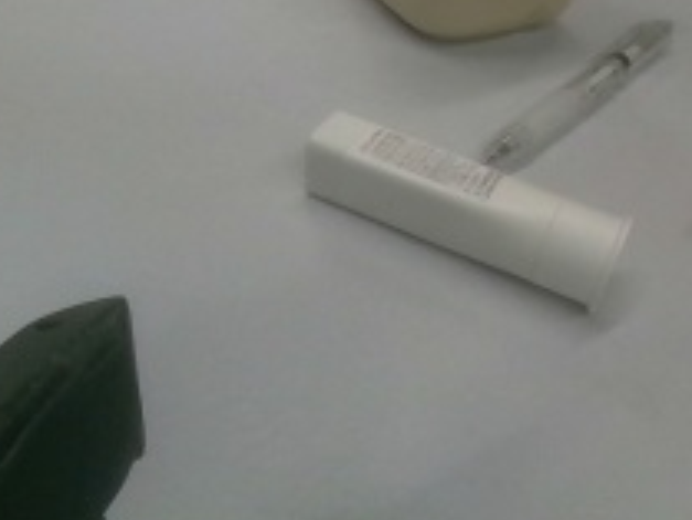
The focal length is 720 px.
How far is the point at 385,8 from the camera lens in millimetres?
297

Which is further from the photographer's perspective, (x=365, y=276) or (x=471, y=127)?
(x=471, y=127)

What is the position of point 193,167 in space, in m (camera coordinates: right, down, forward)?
(-0.044, -0.027, 0.215)

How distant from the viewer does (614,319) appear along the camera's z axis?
18.9 centimetres

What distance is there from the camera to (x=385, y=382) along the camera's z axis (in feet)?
0.551

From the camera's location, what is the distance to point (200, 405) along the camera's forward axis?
15.9 centimetres

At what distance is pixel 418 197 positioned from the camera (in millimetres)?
191

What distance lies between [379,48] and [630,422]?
170 mm

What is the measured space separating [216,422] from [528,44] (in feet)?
0.687

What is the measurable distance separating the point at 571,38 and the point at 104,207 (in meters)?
0.206

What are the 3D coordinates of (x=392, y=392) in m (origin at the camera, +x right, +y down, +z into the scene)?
(0.011, 0.031, 0.166)

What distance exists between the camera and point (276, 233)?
19.9 cm

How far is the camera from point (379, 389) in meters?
0.166

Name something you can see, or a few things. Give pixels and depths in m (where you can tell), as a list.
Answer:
- white tube (461, 203): 0.186 m
- clear pen (581, 91)

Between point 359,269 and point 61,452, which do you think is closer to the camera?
point 61,452

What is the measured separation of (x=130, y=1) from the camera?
279 millimetres

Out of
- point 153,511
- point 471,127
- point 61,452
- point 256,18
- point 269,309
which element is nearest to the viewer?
point 61,452
